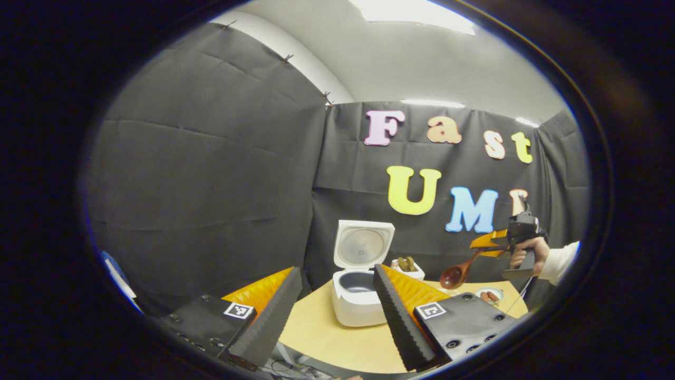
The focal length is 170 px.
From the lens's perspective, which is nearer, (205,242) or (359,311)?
(359,311)

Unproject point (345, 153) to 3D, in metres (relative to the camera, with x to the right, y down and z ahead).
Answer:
(0.055, -0.334, 1.232)

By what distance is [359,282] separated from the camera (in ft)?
2.294

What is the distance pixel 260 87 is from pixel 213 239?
935 mm

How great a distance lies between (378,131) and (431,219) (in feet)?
2.615

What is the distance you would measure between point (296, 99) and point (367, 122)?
575mm

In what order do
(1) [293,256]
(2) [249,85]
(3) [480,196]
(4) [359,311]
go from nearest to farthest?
(4) [359,311] → (2) [249,85] → (3) [480,196] → (1) [293,256]

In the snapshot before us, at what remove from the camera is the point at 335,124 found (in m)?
1.320

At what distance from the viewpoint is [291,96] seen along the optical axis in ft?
3.128

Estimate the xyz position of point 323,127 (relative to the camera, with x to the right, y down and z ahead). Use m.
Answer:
(-0.121, -0.630, 1.326)

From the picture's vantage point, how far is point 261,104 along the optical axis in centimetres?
74.5

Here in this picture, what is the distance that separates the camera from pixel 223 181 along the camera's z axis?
62.8 cm

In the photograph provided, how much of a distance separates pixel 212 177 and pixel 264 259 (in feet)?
1.945

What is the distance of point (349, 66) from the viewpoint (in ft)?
6.415

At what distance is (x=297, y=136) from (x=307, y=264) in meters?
1.081

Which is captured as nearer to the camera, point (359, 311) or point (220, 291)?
point (359, 311)

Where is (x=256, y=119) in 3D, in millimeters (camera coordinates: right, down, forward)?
(-431, -446, 741)

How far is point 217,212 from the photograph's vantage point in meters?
0.608

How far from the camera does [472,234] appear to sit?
2.548 feet

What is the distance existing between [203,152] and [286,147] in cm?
52.8

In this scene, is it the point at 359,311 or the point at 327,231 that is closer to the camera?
the point at 359,311

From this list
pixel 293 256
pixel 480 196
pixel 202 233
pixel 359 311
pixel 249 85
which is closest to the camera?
pixel 359 311

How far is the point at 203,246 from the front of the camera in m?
0.528
